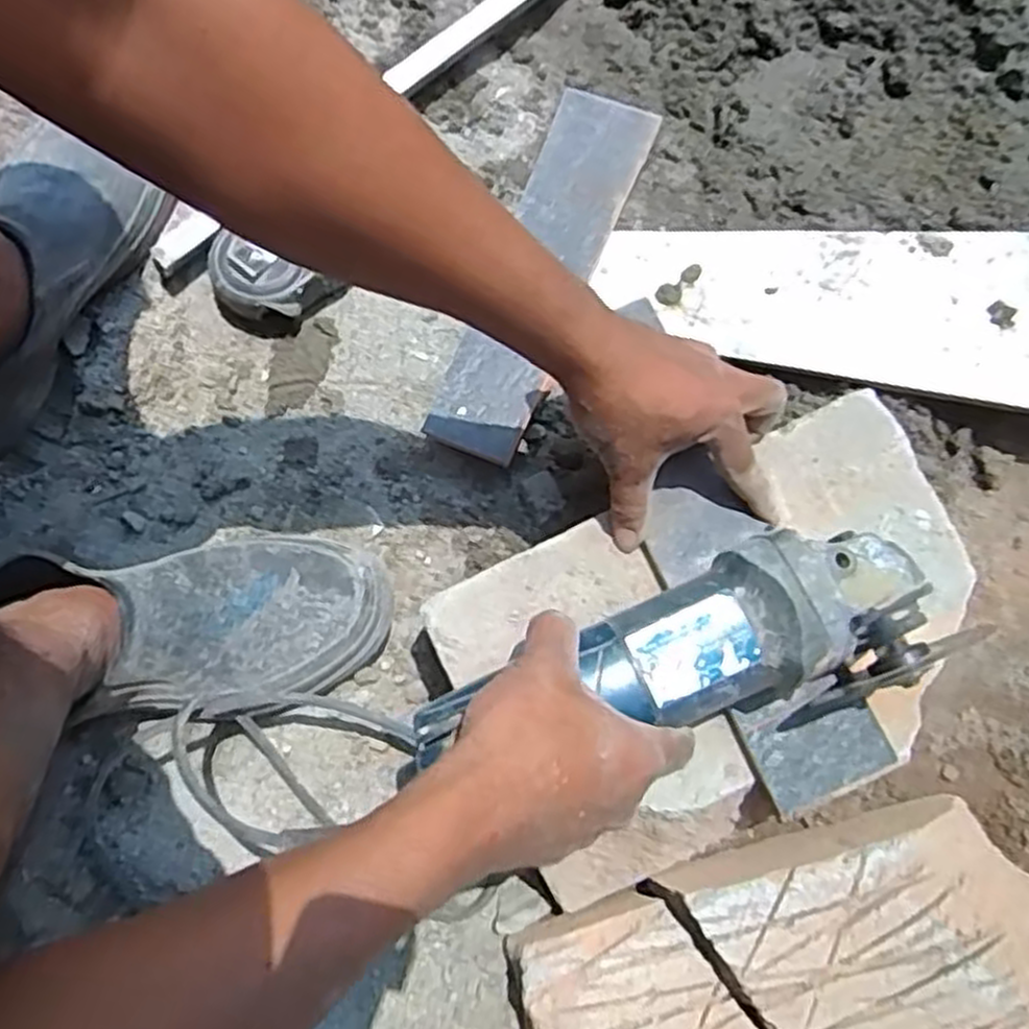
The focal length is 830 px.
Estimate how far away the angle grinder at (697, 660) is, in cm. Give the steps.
Edges: (415, 765), (920, 566)
Actual size ≈ 26.9 cm
Apparent size = √((920 − 415)² + (765 − 566)²) = 543 px
Depth = focal length × actual size ÷ apparent size = 830 × 26.9 ÷ 543 = 41.1 cm
